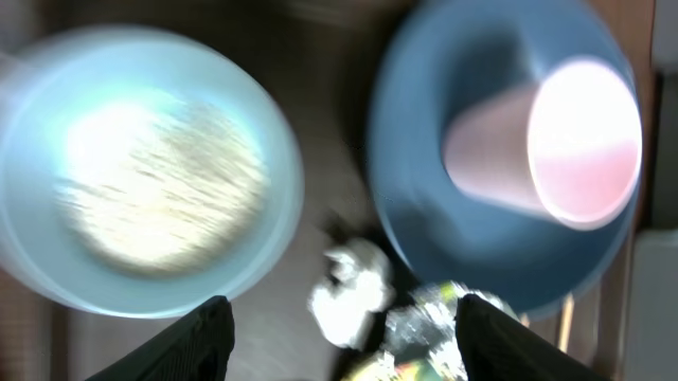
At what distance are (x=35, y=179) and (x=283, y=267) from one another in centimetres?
12.6

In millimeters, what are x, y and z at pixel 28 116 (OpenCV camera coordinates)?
(-125, -30, 135)

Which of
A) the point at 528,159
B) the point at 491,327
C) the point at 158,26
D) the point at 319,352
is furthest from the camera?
the point at 319,352

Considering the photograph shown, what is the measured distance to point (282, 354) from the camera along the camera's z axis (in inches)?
8.35

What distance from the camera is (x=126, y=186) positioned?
16.9 centimetres

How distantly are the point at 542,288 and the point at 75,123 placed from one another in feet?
0.911

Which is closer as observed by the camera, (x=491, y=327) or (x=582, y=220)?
(x=491, y=327)

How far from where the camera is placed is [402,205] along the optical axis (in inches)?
8.86

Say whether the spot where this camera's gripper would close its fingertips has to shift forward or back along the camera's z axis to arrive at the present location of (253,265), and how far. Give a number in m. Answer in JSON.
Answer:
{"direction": "forward", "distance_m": 0.068}

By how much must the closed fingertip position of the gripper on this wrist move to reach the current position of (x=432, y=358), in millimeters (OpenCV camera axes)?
(49, 55, 86)

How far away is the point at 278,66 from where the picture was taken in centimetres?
20.3

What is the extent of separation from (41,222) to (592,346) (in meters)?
0.398

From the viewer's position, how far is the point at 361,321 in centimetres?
20.8

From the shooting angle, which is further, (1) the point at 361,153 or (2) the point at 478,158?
(1) the point at 361,153

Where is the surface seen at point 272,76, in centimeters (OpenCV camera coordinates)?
(-4.1, -6.8, 20.2)

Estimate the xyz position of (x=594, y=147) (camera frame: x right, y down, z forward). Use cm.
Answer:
(12.4, -2.2, 16.7)

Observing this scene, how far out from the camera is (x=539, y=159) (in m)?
0.159

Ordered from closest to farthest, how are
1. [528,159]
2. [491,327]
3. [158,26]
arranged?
[491,327]
[528,159]
[158,26]

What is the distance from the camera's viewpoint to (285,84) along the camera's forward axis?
8.07 inches

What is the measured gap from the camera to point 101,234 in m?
0.163

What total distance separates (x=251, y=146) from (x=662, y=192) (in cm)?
35.1

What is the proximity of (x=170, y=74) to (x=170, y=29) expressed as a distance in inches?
1.51

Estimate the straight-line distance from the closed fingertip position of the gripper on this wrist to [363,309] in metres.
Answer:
0.113

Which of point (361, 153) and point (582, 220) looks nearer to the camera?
point (582, 220)

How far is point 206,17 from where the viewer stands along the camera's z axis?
18.9 centimetres

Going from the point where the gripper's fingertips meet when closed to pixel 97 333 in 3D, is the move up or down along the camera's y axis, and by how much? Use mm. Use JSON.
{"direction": "down", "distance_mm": 42}

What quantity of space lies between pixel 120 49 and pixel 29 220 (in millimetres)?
80
